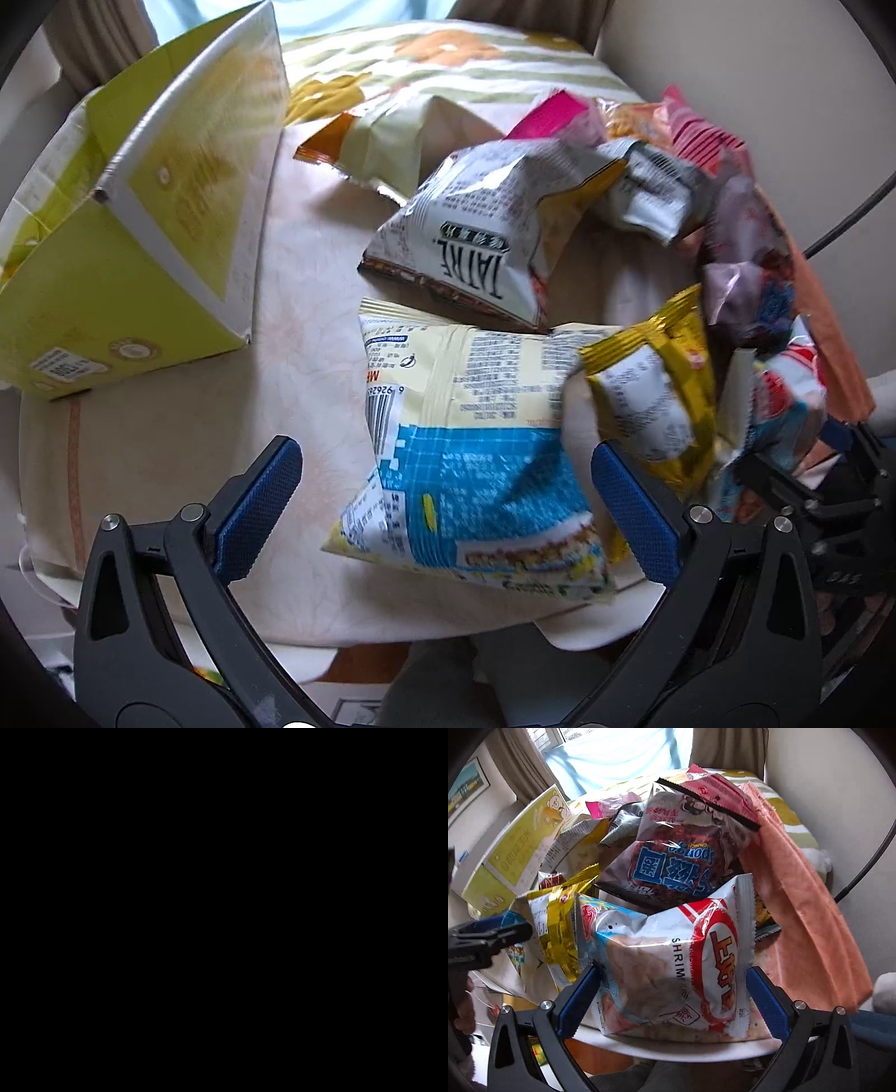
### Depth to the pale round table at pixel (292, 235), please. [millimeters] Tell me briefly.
About 214 mm from the camera.

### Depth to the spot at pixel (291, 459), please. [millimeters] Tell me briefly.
About 103 mm from the camera.

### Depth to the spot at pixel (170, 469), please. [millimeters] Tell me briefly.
About 149 mm from the camera.

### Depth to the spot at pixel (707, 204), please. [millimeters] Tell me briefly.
About 154 mm from the camera.

